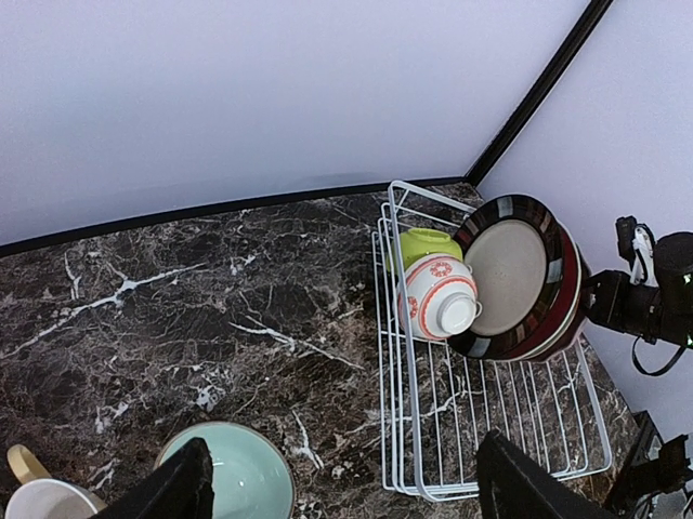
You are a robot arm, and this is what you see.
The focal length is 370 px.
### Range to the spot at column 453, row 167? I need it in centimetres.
about 83.2 cm

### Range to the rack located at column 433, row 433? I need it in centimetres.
about 42.0 cm

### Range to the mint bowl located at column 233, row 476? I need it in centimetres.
about 28.9 cm

